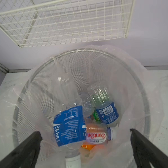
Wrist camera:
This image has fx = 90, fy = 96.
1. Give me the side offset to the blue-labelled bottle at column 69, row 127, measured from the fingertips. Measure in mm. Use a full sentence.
Measured sideways from the fingers, the position of the blue-labelled bottle at column 69, row 127 is 32 mm to the left.
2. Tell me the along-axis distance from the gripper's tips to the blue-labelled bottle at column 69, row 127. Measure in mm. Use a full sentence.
The approach-axis offset between the TCP and the blue-labelled bottle at column 69, row 127 is 86 mm.
